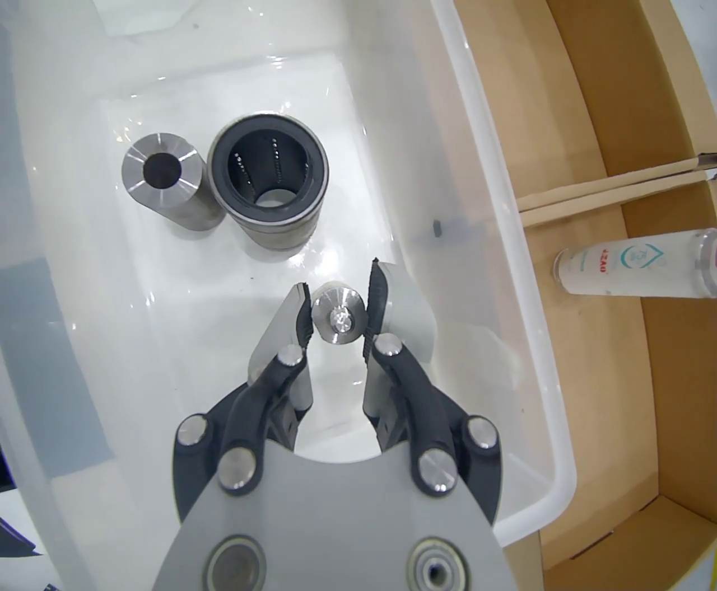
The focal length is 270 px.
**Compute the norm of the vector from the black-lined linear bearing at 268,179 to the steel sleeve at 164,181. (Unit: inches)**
2.2 in

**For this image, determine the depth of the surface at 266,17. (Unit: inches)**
6.0 in

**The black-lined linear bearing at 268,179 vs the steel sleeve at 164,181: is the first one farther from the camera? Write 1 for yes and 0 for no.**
1

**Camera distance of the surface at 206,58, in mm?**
168 mm

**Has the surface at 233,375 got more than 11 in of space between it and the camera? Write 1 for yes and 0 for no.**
0

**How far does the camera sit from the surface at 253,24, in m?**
0.155 m

